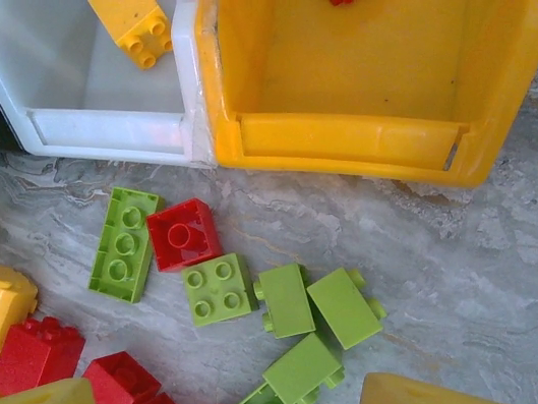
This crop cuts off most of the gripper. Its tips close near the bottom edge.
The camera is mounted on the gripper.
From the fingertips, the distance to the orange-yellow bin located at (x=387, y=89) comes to 7 inches.
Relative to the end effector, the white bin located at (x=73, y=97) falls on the left.
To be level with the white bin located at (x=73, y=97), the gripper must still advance 8 inches.
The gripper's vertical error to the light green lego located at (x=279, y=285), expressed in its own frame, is 1 inch down.
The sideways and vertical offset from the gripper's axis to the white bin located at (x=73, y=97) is 4 inches left and 2 inches up.
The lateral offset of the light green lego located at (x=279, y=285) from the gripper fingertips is 1 inch to the right.
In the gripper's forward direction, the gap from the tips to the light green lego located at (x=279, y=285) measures 3 inches.
